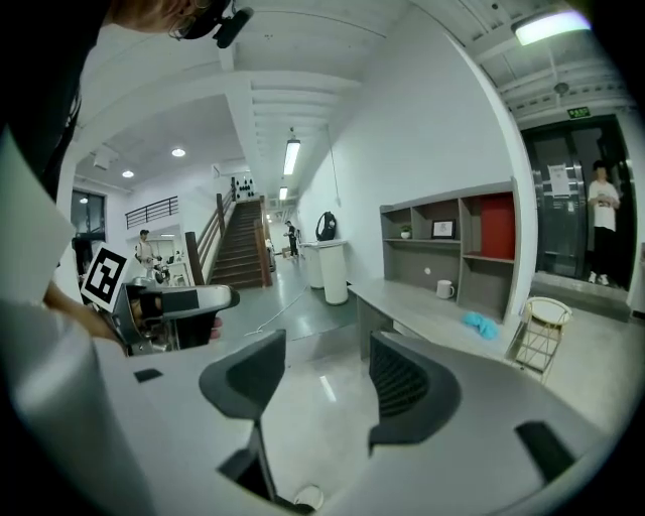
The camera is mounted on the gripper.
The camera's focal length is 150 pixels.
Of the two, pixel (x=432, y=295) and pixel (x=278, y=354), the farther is pixel (x=432, y=295).
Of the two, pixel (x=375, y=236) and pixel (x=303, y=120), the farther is pixel (x=303, y=120).
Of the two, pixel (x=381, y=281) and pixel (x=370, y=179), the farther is pixel (x=370, y=179).
